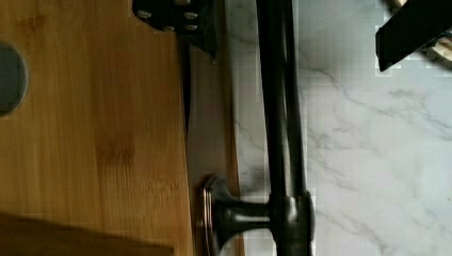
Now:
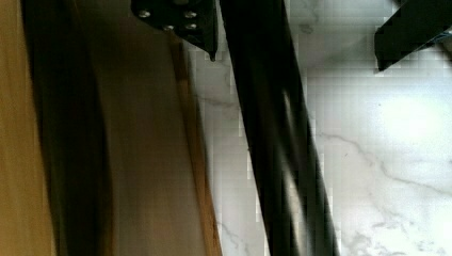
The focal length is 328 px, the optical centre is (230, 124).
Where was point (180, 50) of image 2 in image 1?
out of view
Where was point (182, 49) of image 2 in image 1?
out of view
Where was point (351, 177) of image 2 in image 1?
[324, 97]
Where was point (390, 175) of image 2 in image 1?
[350, 98]
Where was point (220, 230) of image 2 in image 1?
[235, 125]
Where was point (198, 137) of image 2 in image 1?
[227, 61]
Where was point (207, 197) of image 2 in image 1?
[228, 102]
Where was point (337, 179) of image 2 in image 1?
[315, 98]
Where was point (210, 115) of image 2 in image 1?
[236, 48]
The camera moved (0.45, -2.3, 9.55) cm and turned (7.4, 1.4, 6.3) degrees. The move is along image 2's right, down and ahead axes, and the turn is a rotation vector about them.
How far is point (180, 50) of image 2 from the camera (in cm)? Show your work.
In image 1: out of view, so can't triangulate
Estimated depth: about 19.3 cm
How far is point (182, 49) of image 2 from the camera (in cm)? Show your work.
In image 1: out of view, so can't triangulate
Estimated depth: about 19.5 cm
